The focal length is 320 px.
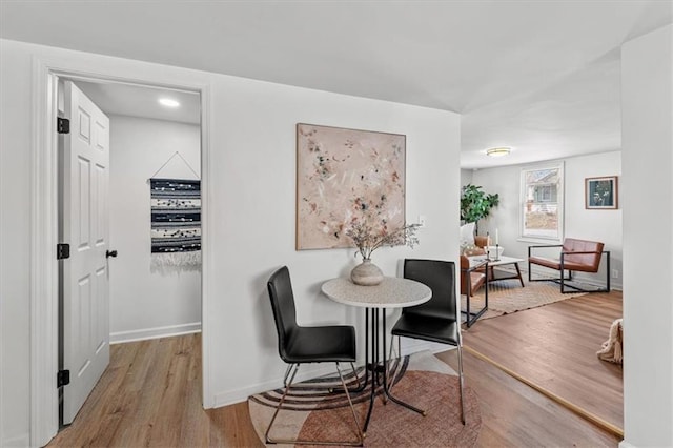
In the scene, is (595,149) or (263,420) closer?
(263,420)

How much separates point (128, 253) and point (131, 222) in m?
0.31

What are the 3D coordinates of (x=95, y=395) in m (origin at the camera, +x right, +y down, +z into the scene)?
(-1.68, 1.20, 2.20)

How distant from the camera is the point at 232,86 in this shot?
7.08 feet

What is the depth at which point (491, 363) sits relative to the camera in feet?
8.73

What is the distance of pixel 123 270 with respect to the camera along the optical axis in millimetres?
3100

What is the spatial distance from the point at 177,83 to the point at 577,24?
2.28 metres

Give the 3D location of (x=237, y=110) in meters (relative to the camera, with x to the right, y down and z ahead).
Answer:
(-0.68, -0.78, 2.17)

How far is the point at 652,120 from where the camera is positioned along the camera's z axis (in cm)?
158

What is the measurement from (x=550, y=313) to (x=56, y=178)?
4974mm

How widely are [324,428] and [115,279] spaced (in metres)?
2.49

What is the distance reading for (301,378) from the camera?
7.88ft

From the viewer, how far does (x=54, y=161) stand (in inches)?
72.2

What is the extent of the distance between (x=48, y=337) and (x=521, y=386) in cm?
309

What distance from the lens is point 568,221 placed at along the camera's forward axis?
582cm

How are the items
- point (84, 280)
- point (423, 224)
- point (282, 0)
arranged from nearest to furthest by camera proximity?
point (282, 0) → point (84, 280) → point (423, 224)

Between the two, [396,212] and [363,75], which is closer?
[363,75]

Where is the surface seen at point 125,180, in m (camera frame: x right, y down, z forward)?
(-2.07, -0.43, 3.10)

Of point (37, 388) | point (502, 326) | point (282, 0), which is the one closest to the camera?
point (282, 0)

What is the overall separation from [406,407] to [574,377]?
1.43 m

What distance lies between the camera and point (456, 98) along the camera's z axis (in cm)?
258

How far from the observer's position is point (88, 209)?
7.25ft

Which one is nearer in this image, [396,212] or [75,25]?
[75,25]
